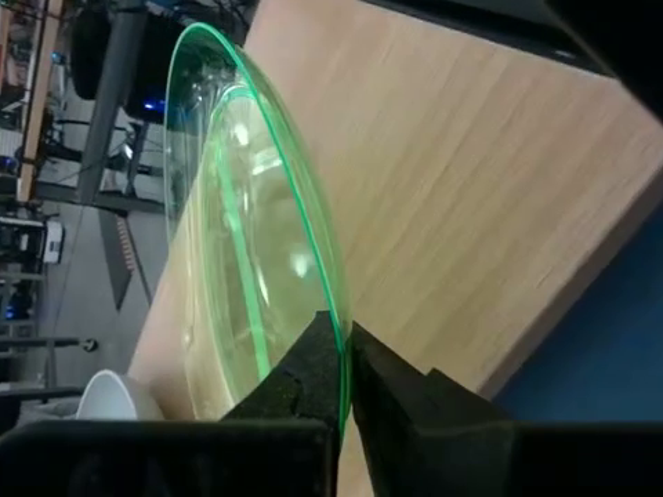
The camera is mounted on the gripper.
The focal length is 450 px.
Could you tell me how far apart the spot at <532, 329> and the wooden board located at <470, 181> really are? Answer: 4.1cm
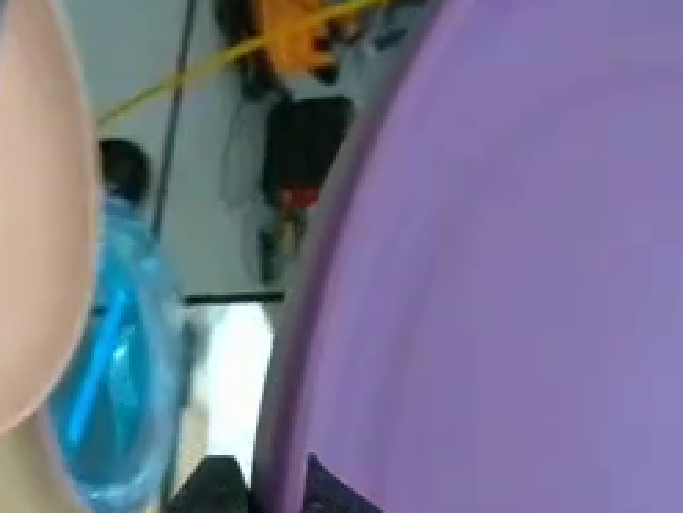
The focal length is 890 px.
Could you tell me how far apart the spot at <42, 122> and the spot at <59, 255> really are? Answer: 5.2cm
